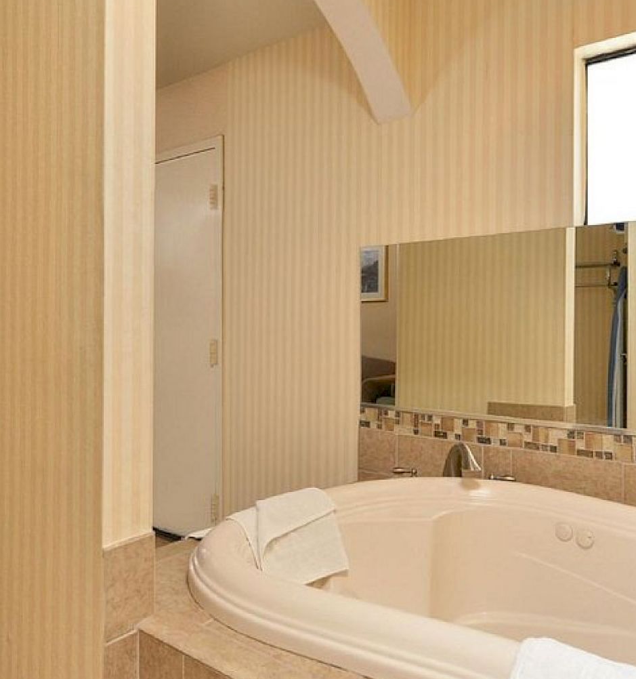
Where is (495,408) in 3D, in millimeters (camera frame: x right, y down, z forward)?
(583, 229, 2142)

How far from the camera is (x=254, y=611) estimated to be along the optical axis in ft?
3.74

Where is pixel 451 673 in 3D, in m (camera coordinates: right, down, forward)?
(0.20, 0.50, 0.97)

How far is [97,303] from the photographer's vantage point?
1.09 metres

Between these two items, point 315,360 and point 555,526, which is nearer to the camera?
point 555,526

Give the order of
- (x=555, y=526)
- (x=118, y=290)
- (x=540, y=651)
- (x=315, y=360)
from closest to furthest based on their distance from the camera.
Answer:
(x=540, y=651) → (x=118, y=290) → (x=555, y=526) → (x=315, y=360)

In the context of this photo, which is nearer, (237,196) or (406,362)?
(406,362)

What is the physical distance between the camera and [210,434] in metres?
2.93

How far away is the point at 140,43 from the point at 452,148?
4.32ft

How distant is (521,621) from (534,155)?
4.58 feet

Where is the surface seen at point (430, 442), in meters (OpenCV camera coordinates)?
(0.38, 0.36, 2.22)

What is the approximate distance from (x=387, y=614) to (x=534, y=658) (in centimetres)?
24

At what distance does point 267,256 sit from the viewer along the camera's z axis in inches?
107

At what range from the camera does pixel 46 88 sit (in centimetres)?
119

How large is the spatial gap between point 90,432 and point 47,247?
1.28 ft

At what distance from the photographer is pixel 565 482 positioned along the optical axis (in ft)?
6.50

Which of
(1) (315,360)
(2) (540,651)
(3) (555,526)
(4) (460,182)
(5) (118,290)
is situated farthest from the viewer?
(1) (315,360)

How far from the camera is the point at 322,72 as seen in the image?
2505 millimetres

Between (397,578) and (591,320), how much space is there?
0.98 metres

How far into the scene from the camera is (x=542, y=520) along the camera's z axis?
1.84m

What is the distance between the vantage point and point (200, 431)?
9.76ft

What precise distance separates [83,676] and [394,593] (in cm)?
95

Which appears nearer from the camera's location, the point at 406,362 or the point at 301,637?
the point at 301,637
